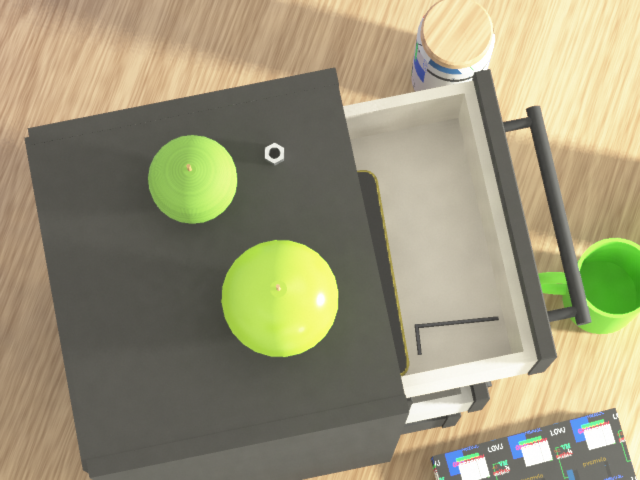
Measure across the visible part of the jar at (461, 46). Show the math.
Physical size ≈ 6.9 cm
Opposite edges: (415, 46), (493, 46)
Size in the image = 493 - 415 = 78 px
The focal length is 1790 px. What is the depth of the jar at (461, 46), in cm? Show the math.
Depth = focal length · physical size / size in the image = 1790 · 6.9 / 78 = 158.3 cm
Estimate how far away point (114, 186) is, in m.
1.238
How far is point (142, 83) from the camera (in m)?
1.676
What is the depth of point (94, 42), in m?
1.684
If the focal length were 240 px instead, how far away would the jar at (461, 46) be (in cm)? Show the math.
Depth = focal length · physical size / size in the image = 240 · 6.9 / 78 = 21.2 cm
